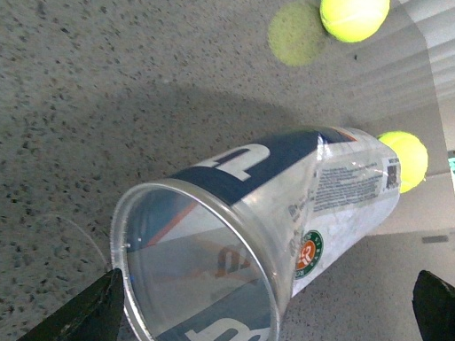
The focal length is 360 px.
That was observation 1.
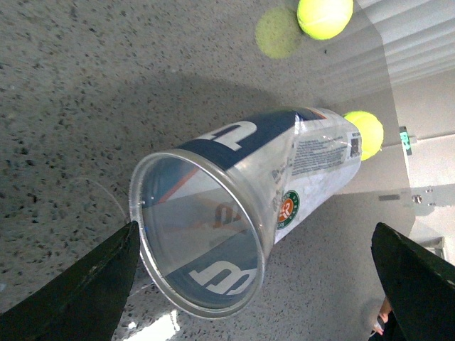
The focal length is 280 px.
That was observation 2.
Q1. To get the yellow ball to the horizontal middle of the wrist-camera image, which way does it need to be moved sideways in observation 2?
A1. Left

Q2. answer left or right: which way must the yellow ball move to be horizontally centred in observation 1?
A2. Left

